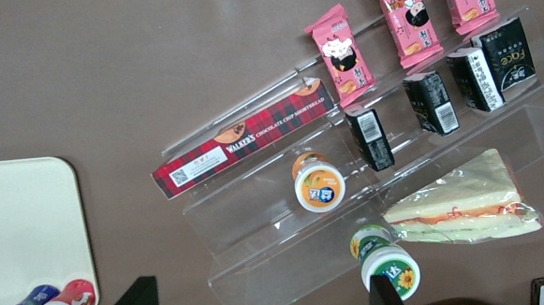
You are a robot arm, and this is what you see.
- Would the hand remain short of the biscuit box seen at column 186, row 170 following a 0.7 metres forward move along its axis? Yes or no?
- no
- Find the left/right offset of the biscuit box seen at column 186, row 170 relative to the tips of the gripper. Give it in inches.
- 4.7 inches to the left
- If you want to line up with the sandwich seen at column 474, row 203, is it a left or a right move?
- right
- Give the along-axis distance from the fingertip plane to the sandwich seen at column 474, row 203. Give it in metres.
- approx. 0.191 metres
